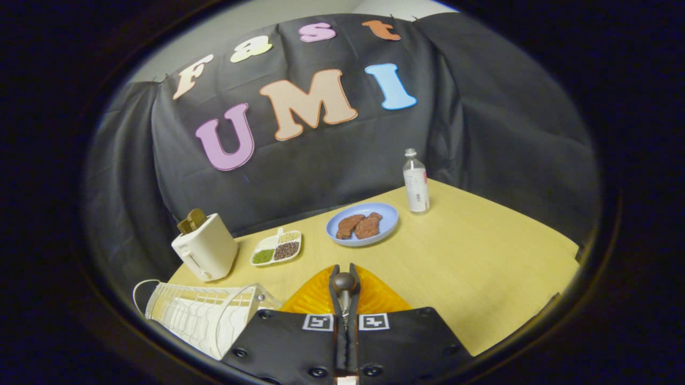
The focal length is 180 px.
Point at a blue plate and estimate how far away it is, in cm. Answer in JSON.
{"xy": [362, 209], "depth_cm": 52.9}
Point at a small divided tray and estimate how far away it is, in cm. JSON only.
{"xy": [281, 244], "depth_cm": 45.2}
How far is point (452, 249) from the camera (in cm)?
28.3
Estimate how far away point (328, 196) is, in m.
0.736
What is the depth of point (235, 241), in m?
0.498
